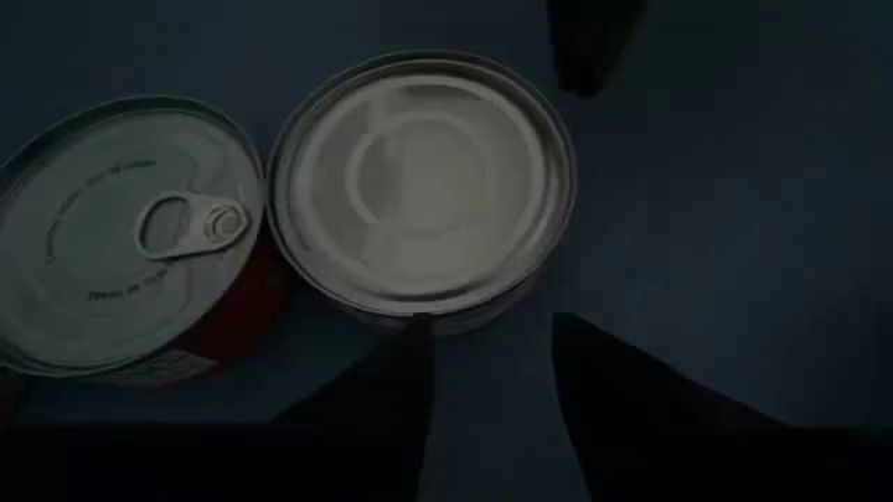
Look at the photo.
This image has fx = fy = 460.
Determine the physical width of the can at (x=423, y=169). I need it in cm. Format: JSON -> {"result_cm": 8.3}
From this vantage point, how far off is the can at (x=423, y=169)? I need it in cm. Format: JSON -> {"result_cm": 12.6}
